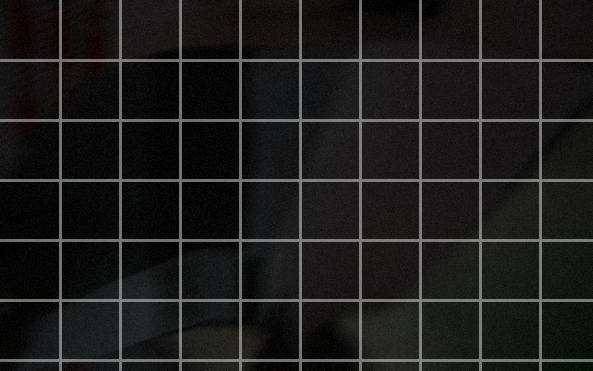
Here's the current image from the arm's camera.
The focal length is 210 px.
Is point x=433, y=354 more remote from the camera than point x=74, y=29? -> No.
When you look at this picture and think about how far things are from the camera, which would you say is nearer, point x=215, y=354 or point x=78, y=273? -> Point x=78, y=273.
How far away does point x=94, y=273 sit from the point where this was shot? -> 13.0cm.
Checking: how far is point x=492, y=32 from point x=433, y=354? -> 22.8cm.
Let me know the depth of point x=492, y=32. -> 13.9cm.
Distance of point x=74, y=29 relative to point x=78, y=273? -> 41.7cm.
